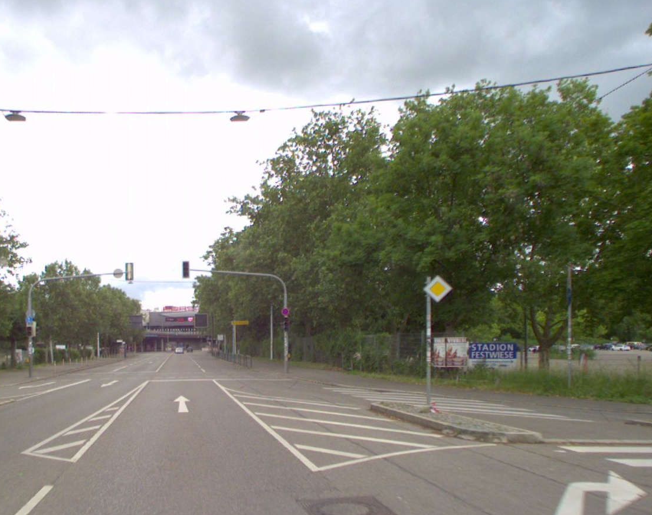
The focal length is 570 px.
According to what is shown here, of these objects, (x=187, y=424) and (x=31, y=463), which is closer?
(x=31, y=463)

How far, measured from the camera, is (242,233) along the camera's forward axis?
49.1 metres

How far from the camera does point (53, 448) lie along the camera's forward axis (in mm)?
7943

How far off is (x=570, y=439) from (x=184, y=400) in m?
9.75

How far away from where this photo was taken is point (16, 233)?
32518mm

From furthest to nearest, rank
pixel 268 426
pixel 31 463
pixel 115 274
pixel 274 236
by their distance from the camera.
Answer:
pixel 274 236
pixel 115 274
pixel 268 426
pixel 31 463

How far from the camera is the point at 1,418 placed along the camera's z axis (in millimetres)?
11316

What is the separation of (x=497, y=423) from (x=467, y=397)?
876cm

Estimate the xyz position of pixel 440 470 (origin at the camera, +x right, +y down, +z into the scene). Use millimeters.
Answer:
(1345, 2587, 7337)

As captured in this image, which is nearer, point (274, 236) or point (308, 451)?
point (308, 451)

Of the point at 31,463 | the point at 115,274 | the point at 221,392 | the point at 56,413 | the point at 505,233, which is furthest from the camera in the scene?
the point at 115,274

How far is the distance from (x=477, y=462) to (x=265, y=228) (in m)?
40.4

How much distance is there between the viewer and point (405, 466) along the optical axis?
294 inches

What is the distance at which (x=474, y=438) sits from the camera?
33.4ft

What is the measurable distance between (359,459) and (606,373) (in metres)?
15.6

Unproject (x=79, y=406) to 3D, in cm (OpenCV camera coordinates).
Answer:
(-667, 394, 1429)

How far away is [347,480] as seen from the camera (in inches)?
254

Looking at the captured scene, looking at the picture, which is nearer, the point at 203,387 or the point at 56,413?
the point at 56,413

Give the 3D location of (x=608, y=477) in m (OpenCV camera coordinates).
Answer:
(3.18, 2.59, 7.49)

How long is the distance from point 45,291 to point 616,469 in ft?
163

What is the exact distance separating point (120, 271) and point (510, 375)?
20917mm

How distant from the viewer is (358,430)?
10.7 m

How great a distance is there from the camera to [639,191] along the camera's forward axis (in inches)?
1062
